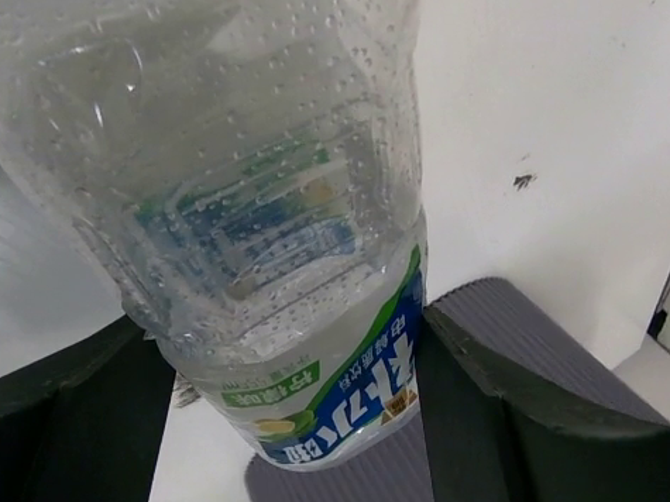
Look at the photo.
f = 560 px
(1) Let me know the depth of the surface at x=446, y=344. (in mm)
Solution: Somewhere near 112 mm.
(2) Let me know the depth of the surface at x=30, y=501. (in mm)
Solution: Somewhere near 71 mm.
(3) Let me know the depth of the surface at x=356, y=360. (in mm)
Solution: Somewhere near 125 mm.
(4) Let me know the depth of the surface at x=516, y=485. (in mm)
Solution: Somewhere near 72 mm.
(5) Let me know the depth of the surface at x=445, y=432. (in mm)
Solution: Somewhere near 111 mm.
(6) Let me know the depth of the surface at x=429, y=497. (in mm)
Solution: Somewhere near 236 mm.
